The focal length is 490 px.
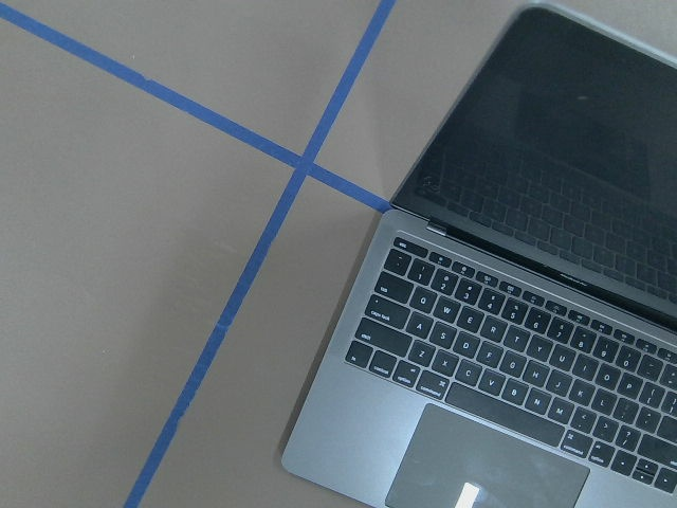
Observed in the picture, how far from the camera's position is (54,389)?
37.6 cm

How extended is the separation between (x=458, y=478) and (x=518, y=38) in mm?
317

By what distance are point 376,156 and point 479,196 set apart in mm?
95

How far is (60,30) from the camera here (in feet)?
1.207

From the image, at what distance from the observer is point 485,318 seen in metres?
0.375

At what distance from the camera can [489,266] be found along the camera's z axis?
1.225 feet

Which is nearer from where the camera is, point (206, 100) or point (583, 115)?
point (583, 115)

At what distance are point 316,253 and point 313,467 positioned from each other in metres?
0.163

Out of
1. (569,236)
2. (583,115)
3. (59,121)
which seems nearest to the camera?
(583,115)

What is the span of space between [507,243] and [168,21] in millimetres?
304

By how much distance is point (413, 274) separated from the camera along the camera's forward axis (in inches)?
14.62

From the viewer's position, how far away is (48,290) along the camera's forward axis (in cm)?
37.3

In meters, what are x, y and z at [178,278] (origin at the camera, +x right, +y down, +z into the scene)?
(-0.122, 0.017, 0.375)

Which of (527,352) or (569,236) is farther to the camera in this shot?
(527,352)

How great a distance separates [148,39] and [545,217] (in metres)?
0.313

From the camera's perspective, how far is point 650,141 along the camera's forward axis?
213 millimetres

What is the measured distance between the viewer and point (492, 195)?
12.14 inches

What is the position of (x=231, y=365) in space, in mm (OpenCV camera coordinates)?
(-82, 84, 377)

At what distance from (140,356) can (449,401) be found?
239 mm

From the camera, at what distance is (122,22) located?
36.9 cm

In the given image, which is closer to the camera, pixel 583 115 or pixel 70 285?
pixel 583 115

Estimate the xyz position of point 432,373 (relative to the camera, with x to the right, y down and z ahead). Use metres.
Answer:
(0.071, 0.089, 0.374)

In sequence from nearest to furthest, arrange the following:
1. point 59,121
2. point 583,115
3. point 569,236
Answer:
point 583,115, point 569,236, point 59,121
